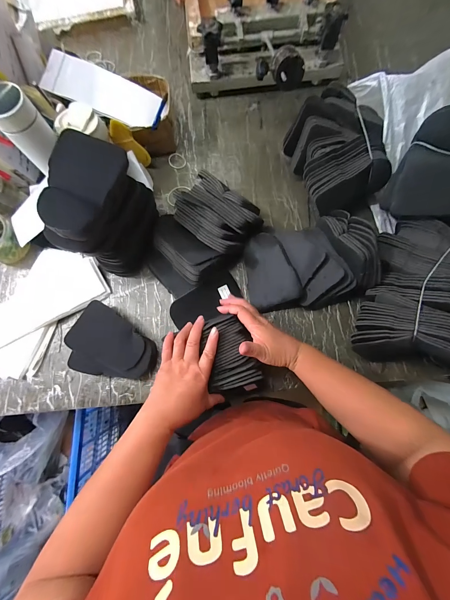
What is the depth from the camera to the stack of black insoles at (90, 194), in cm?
45.2
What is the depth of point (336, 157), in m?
0.475
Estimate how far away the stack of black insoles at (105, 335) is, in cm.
49.0
